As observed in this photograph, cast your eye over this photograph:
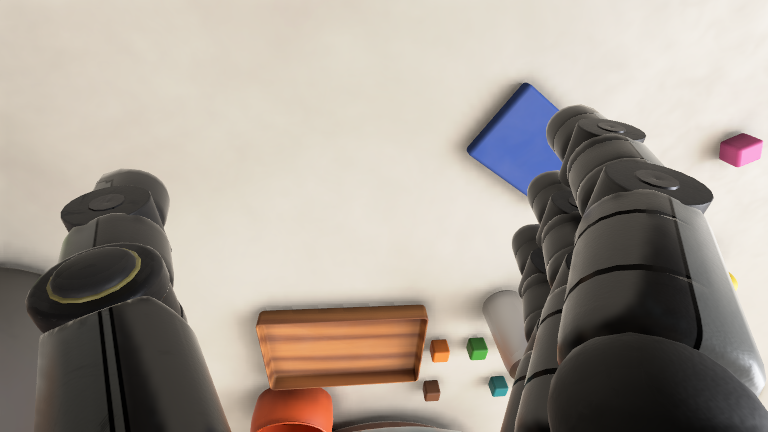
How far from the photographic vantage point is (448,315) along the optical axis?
2.004 ft

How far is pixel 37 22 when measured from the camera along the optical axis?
1.072ft

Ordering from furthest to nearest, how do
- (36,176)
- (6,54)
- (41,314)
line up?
(36,176), (6,54), (41,314)

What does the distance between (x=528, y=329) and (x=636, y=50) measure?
0.408 metres

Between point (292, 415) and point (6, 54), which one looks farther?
point (292, 415)

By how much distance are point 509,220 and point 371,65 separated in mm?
287

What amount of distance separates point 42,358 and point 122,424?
0.107ft

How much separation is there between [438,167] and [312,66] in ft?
0.623

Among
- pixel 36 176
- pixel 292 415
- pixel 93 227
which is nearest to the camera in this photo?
pixel 93 227

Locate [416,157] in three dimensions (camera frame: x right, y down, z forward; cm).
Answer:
(4.0, -7.3, 43.8)

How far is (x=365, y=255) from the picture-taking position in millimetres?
519

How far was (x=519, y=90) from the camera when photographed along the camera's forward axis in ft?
1.292

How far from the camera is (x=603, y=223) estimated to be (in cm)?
7.6

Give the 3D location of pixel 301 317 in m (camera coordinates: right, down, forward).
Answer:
(-0.129, 0.159, 0.552)

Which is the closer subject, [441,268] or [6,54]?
[6,54]

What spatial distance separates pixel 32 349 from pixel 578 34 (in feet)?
2.360

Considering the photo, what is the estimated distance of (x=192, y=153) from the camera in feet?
1.343

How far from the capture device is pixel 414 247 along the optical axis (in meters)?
0.519

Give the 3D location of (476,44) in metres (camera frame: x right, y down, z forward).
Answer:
(0.097, -0.181, 0.372)

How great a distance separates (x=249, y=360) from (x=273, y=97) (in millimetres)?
474

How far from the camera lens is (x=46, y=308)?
8.0 centimetres

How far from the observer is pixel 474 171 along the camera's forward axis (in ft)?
1.498

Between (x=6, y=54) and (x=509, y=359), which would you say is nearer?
(x=6, y=54)
